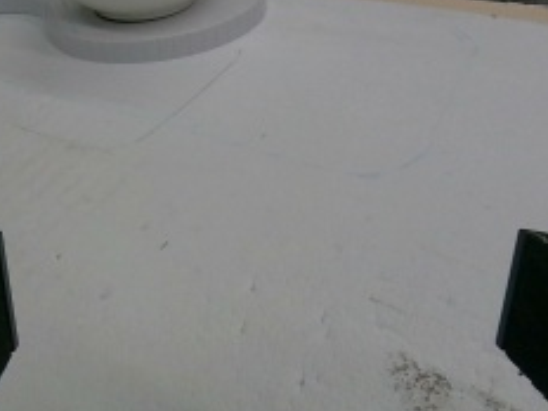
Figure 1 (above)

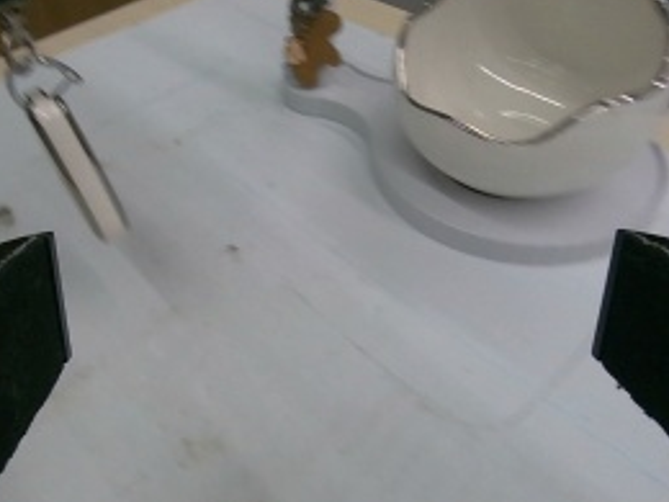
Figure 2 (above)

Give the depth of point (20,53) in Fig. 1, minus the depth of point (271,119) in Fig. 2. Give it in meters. -0.054
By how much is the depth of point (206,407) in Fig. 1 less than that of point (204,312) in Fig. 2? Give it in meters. 0.130
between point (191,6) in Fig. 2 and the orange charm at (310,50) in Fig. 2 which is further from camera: point (191,6) in Fig. 2
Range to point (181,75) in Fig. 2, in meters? 0.445
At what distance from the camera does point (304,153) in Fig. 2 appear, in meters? 0.374
